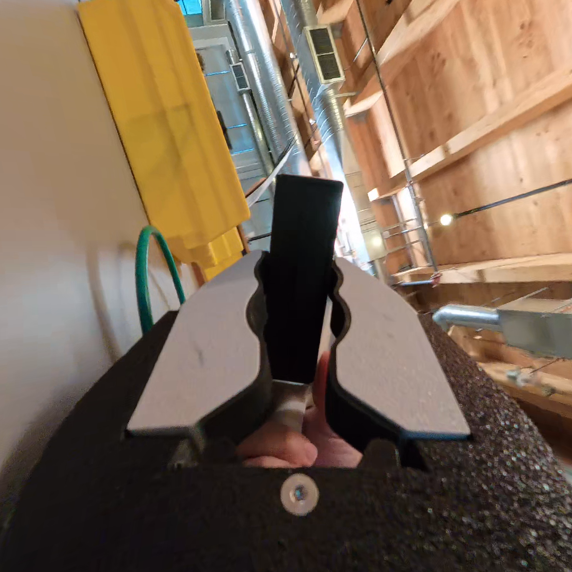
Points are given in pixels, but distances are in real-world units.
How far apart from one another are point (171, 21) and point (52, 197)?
325mm

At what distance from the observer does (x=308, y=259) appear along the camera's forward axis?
115 millimetres

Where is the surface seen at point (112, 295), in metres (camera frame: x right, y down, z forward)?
(-0.085, 0.005, 0.158)

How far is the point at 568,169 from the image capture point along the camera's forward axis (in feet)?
7.341

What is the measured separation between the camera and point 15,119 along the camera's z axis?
0.121m

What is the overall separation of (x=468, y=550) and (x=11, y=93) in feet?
0.629

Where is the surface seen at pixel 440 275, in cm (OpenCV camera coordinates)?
(163.5, -11.0, 316.3)

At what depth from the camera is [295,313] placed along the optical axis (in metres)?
0.122

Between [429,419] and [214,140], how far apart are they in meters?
0.350

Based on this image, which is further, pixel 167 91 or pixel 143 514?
pixel 167 91

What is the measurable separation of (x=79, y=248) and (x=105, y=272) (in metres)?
0.023

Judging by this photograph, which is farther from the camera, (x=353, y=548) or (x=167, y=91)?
(x=167, y=91)

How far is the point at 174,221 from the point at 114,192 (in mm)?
101

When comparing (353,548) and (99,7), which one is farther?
(99,7)

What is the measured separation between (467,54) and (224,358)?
147.59 inches

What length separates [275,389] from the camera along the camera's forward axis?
0.602 ft

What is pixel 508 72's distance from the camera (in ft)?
7.918

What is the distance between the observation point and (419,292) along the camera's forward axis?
4.481 meters

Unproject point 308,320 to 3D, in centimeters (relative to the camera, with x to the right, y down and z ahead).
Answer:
(0.9, 1.4, 12.3)

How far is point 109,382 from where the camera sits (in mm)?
74

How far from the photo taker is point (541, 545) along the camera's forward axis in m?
0.045
